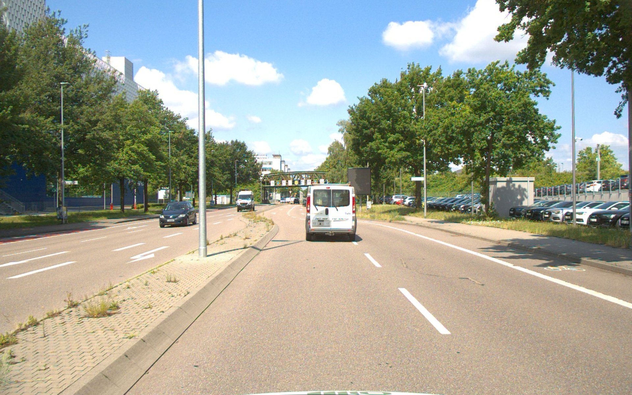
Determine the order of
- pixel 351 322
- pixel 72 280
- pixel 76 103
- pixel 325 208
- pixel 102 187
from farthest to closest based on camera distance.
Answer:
pixel 102 187, pixel 76 103, pixel 325 208, pixel 72 280, pixel 351 322

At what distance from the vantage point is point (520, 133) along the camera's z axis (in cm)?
2860

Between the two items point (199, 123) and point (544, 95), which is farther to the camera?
point (544, 95)

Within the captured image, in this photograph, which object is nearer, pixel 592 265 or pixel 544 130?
pixel 592 265

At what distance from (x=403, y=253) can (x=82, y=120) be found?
125 ft

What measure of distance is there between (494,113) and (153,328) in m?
26.3

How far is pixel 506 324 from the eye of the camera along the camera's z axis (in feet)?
22.3

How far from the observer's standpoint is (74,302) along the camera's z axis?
814 centimetres

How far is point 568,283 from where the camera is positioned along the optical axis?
10098mm

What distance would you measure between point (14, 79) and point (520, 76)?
1131 inches

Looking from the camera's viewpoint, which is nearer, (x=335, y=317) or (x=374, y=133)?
(x=335, y=317)

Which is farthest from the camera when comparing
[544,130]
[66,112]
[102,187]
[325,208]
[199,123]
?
[102,187]

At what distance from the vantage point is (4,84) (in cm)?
3034

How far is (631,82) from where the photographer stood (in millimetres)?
14144

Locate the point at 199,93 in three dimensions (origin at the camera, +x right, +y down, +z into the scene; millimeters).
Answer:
(-2794, -2221, 12253)

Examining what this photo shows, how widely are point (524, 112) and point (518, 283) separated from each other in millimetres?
20228

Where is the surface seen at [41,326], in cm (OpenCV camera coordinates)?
(-302, 136, 574)

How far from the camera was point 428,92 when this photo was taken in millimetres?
52746

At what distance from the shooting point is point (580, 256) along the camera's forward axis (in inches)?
545

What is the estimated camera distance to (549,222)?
26.4m

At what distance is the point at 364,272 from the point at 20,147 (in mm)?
31899

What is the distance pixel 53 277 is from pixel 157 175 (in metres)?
54.5

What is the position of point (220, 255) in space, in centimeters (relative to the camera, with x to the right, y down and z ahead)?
(-243, 140, 1276)
